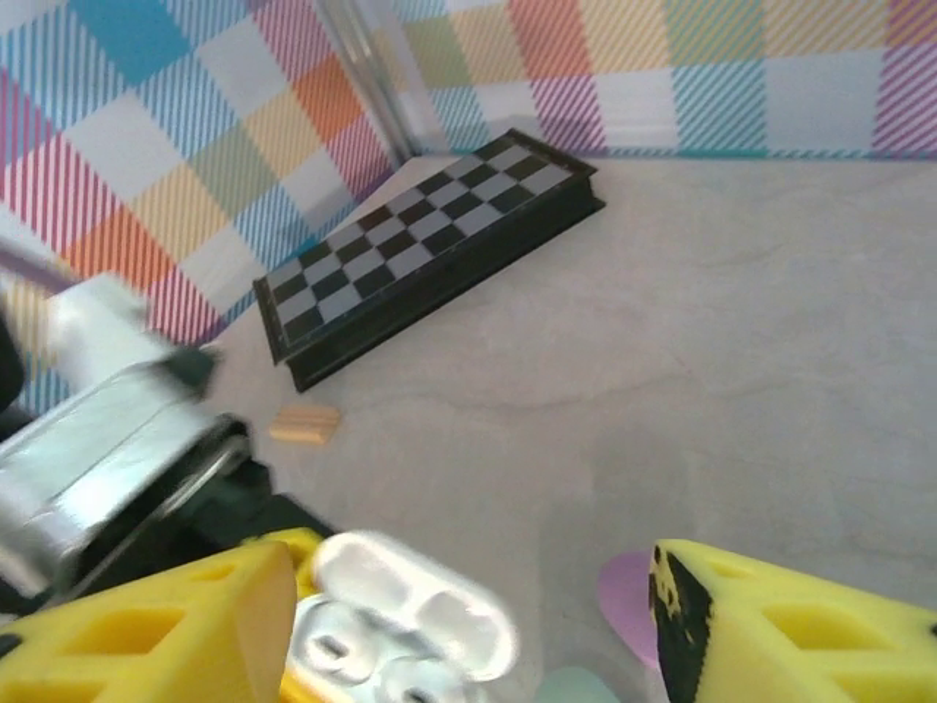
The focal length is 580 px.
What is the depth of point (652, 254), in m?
0.50
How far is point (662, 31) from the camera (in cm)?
54.3
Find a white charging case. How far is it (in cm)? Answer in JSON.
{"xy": [396, 629], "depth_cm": 15.8}
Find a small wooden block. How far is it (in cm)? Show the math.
Position in the image: (300, 423)
Endpoints: (305, 406), (305, 443)
Apparent size = 443 - 406 = 37 px
Real size ~ 3.3 cm
Depth = focal length * real size / apparent size = 580 * 3.3 / 37 = 51.7 cm
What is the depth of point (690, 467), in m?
0.35
